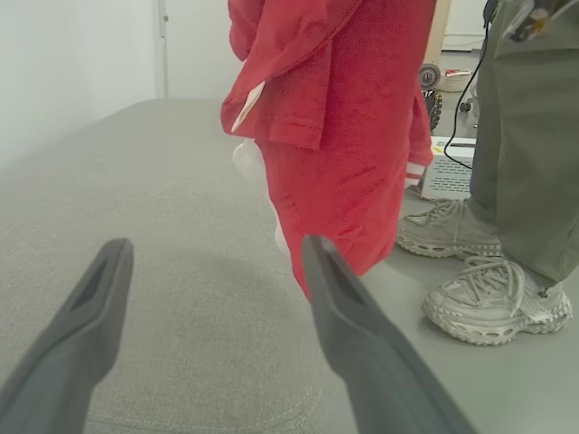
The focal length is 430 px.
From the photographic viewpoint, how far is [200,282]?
1.212 feet

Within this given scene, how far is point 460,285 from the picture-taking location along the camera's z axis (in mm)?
841

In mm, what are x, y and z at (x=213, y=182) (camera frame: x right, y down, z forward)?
(-101, -44, 546)

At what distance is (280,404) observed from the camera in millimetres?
303

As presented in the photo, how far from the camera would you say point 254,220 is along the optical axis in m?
0.475

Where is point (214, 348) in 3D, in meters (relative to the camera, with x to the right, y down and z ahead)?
(-0.057, 0.098, 0.318)

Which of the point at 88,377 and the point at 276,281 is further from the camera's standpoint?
the point at 276,281

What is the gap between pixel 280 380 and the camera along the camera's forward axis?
0.314 m

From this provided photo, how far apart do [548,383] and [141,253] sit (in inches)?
27.42

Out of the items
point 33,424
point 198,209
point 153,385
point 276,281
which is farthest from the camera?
point 198,209

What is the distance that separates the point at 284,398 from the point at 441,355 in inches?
22.24

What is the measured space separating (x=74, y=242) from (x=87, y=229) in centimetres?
2.6

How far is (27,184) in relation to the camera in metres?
0.520

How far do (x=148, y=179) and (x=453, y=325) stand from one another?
0.596 meters

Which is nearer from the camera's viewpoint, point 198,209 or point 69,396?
point 69,396

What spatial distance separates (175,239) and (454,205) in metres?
0.799

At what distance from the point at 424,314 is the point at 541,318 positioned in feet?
0.625

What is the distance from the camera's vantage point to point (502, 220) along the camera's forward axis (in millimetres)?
761

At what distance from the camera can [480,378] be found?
761 millimetres

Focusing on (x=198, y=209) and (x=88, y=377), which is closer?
(x=88, y=377)

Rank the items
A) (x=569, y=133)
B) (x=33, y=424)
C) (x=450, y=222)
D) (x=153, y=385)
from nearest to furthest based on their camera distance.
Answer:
(x=33, y=424) → (x=153, y=385) → (x=569, y=133) → (x=450, y=222)

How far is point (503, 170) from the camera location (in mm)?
720

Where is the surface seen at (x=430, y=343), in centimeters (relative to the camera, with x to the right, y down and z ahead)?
(24.2, 22.3, 81.3)
